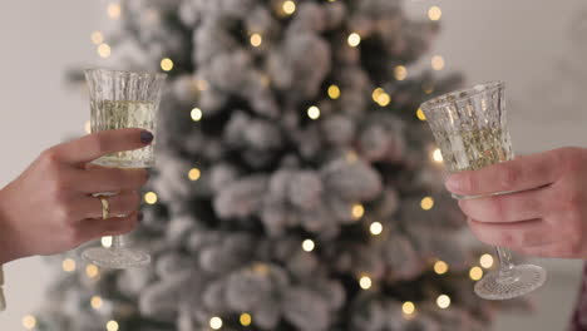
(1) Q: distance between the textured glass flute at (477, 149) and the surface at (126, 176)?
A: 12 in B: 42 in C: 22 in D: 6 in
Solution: A
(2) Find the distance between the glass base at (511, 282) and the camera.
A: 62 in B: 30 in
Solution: B
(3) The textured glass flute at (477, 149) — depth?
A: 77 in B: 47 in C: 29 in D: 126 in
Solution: C
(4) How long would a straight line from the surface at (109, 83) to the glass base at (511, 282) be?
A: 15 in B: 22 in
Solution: A
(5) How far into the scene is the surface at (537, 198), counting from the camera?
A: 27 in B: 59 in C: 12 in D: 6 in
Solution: A
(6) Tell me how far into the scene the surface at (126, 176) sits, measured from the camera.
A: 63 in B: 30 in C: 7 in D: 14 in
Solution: B
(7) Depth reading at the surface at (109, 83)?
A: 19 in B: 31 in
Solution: B
